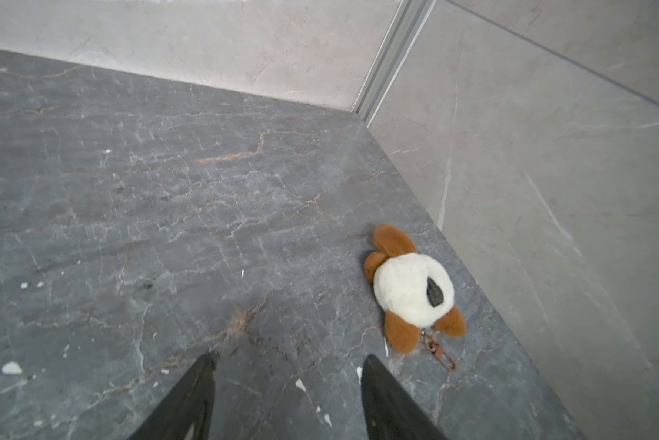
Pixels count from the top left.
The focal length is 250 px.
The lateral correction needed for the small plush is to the right.
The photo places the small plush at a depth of 20.5 centimeters.
